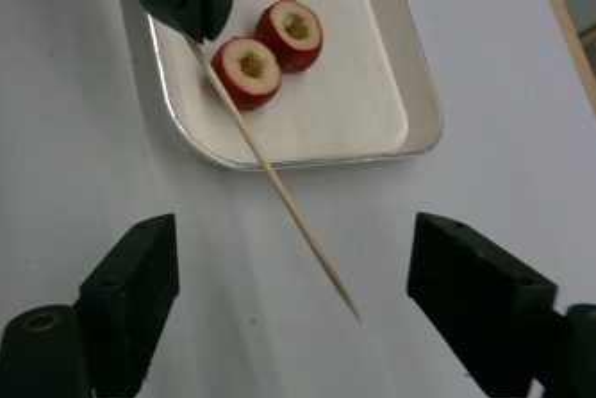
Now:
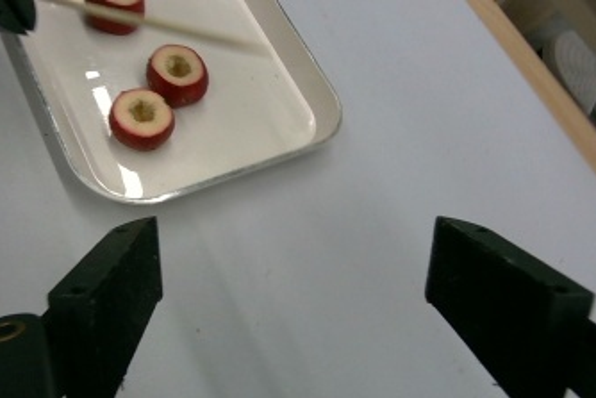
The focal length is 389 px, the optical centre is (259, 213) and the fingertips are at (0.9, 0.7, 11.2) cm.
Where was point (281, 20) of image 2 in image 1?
[400, 11]
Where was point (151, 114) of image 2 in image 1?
[256, 71]
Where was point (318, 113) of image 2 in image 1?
[413, 119]
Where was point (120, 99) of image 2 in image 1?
[230, 44]
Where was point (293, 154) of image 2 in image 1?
[380, 157]
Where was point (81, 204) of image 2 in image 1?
[159, 149]
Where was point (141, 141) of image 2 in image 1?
[243, 98]
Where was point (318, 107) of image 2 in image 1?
[415, 113]
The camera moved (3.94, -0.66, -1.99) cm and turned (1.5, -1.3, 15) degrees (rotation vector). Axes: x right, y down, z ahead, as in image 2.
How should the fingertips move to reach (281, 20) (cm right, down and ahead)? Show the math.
Match in image 1: (400, 11)
Lens distortion: small
With the camera's turn undone = (400, 11) rotated by (-1.5, 1.3, -15) degrees = (352, -8)
Shift in x = 352 − 281 = 71 px
Pixels from centre = 352 − 259 = 93 px
Depth = (focal length × move right − pixels from centre × move ahead) ÷ shift = (389 × 3.94 − 93 × (-1.99)) ÷ 71 = (1532.66 − (-185.07)) ÷ 71 = 1717.73 ÷ 71 = 24.2 cm
Right of the camera = (x − centre x) × depth ÷ focal length = (281 − 259) × 24.2 ÷ 389 = 1.4 cm
Down from the camera = (y − centre y) × depth ÷ focal length = (20 − 213) × 24.2 ÷ 389 = -12.0 cm
Offset = (right, down, depth) − fingertips = (1.4, -12.0, 24.2) − (0.9, 0.7, 11.2) = (0.5, -12.7, 13.0) cm
Is that point where the fingertips would close? no
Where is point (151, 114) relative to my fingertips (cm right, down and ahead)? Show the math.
Match in image 1: (256, 71)
Lens distortion: small
With the camera's turn undone = (256, 71) rotated by (-1.5, 1.3, -15) degrees = (230, 87)
Shift in x = 230 − 151 = 79 px
Pixels from centre = 230 − 259 = -29 px
Depth = (focal length × move right − pixels from centre × move ahead) ÷ shift = (389 × 3.94 − (-29) × (-1.99)) ÷ 79 = (1532.66 − 57.71) ÷ 79 = 1474.95 ÷ 79 = 18.7 cm
Right of the camera = (x − centre x) × depth ÷ focal length = (151 − 259) × 18.7 ÷ 389 = -5.2 cm
Down from the camera = (y − centre y) × depth ÷ focal length = (114 − 213) × 18.7 ÷ 389 = -4.8 cm
Offset = (right, down, depth) − fingertips = (-5.2, -4.8, 18.7) − (0.9, 0.7, 11.2) = (-6.1, -5.5, 7.5) cm
Is that point where the fingertips would close? no
